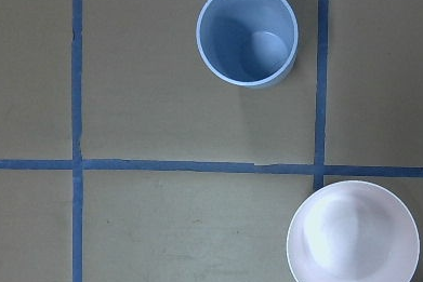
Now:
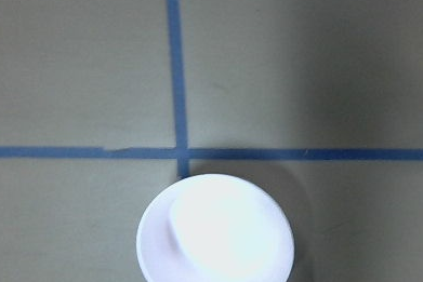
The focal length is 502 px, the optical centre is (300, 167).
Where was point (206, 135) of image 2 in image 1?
[340, 154]
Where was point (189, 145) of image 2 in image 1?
[325, 162]
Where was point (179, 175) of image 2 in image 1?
[315, 187]
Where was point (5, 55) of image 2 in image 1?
[183, 86]
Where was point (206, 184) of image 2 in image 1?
[340, 194]
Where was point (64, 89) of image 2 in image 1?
[227, 114]
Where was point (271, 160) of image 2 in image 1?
[393, 177]
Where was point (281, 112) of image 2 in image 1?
[404, 137]
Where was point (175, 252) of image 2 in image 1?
[307, 257]
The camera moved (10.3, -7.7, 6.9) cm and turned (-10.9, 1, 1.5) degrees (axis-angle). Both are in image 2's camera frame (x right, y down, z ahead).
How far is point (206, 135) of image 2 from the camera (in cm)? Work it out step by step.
In image 1: (340, 154)
Lens distortion: small
Corrected for the turn = (340, 154) rotated by (10.9, -1, -1.5) degrees = (330, 56)
Disparity in x = 330 - 206 = 124 px
Pixels from centre = 330 - 300 = 30 px
Depth = (focal length × move right - pixels from centre × move ahead) / disparity = (502 × 10.3 - 30 × 6.9) / 124 = (5170.6 - 207) / 124 = 4963.6 / 124 = 40.0 cm
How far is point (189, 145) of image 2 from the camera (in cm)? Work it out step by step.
In image 1: (325, 162)
Lens distortion: small
Corrected for the turn = (325, 162) rotated by (10.9, -1, -1.5) degrees = (315, 65)
Disparity in x = 315 - 189 = 126 px
Pixels from centre = 315 - 300 = 15 px
Depth = (focal length × move right - pixels from centre × move ahead) / disparity = (502 × 10.3 - 15 × 6.9) / 126 = (5170.6 - 103.5) / 126 = 5067.1 / 126 = 40.2 cm
